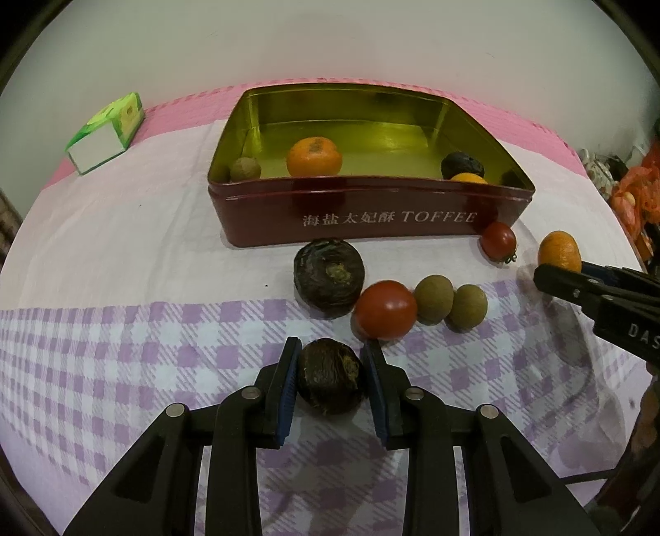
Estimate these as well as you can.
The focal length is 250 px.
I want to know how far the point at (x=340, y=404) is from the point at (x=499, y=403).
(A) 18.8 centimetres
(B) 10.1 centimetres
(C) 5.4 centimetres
(B) 10.1 centimetres
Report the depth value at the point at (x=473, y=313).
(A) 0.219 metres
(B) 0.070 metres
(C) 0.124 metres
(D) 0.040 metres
(C) 0.124 metres
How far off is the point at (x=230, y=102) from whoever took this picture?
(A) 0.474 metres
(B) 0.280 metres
(B) 0.280 metres
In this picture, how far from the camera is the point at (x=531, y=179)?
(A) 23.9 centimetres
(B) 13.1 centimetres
(A) 23.9 centimetres
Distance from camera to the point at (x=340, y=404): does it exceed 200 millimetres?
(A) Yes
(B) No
(B) No
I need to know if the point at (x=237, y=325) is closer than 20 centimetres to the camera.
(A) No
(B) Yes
(B) Yes
